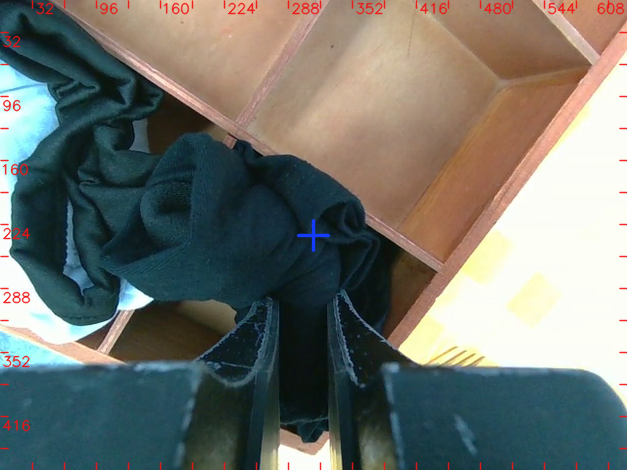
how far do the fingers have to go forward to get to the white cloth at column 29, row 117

about 0.5in

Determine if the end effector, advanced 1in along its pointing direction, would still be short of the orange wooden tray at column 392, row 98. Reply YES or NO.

YES

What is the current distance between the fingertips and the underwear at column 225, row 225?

about 2.4in

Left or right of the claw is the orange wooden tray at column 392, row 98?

right

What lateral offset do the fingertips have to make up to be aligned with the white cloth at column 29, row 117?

3.0in left

